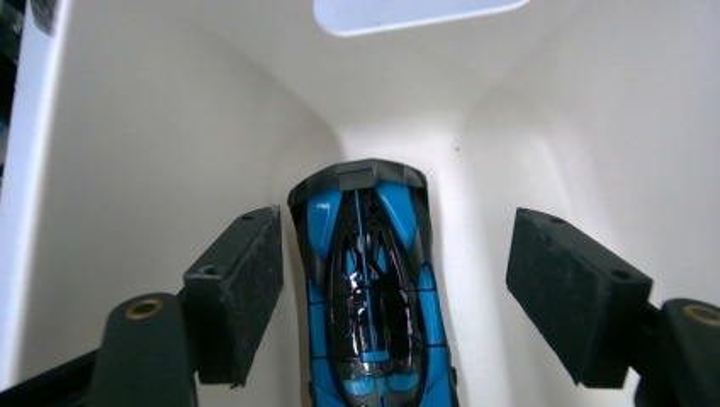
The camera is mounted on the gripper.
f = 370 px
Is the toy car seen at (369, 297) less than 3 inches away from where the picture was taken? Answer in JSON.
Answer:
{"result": false}
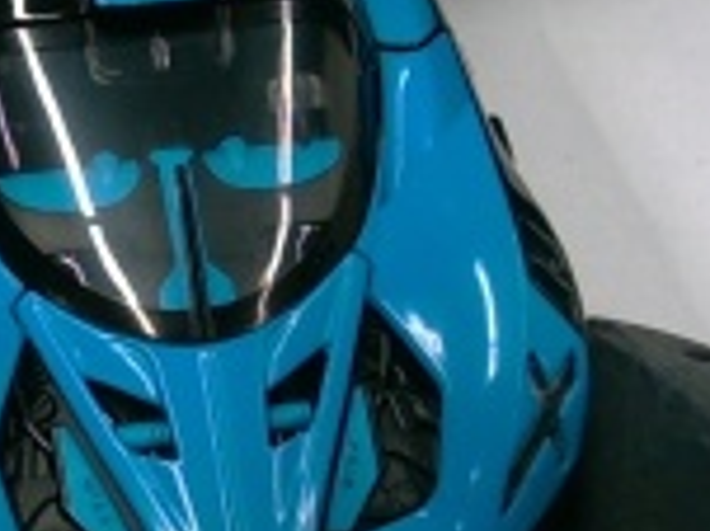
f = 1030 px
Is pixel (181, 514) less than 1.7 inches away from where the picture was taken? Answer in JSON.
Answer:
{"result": false}
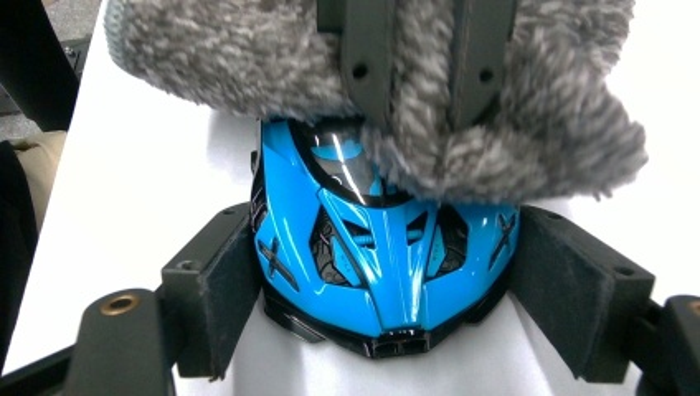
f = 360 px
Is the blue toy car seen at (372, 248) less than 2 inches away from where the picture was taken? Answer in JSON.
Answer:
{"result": false}
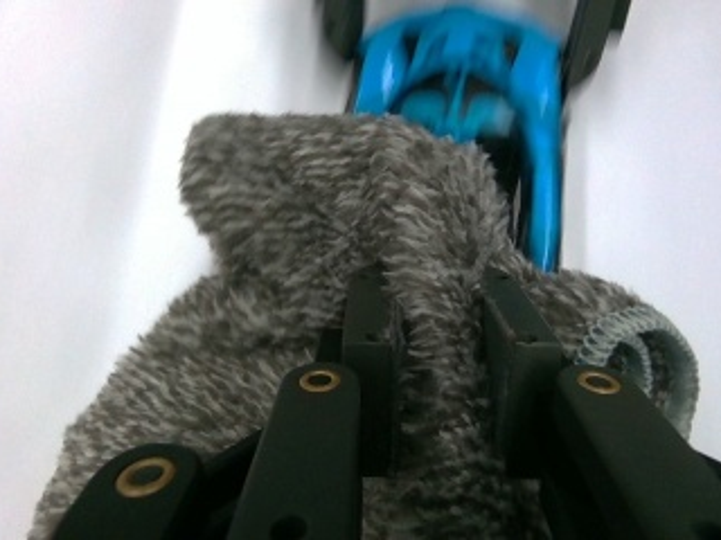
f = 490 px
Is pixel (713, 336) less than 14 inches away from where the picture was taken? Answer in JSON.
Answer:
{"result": true}
